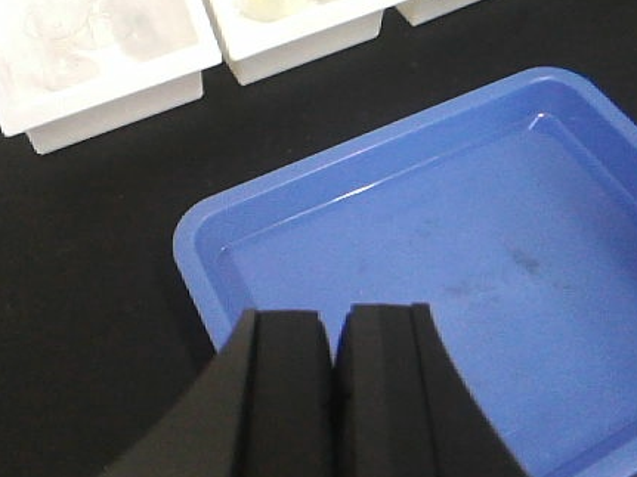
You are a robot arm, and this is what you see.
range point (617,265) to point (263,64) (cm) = 29.2
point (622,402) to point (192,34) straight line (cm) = 36.2
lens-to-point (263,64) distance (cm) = 55.7
